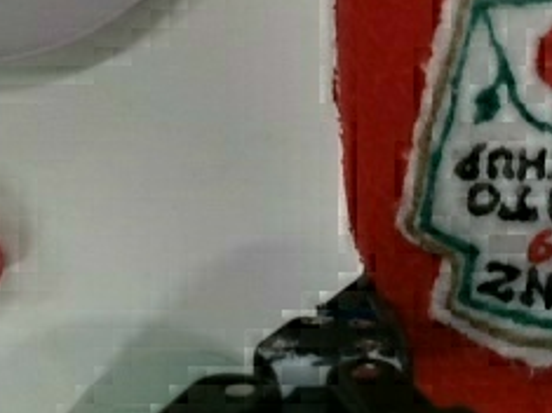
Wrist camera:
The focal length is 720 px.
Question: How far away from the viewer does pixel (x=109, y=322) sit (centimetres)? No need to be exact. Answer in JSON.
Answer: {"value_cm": 32}

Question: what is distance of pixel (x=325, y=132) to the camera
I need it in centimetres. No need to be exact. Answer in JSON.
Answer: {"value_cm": 32}

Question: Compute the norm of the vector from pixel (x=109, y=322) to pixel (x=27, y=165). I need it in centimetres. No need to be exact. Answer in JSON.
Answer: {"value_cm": 8}

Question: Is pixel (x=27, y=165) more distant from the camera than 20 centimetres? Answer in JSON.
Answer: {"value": true}

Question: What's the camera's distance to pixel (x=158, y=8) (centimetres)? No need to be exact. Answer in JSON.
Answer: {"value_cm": 32}

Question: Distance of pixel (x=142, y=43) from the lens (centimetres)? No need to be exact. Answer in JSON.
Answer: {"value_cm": 32}

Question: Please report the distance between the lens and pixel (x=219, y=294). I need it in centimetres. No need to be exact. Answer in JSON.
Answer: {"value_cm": 32}

